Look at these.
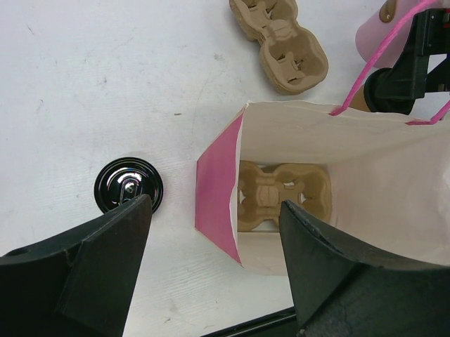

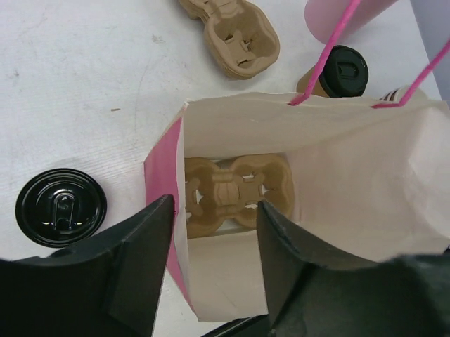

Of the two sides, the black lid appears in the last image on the left.
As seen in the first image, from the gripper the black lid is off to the left.
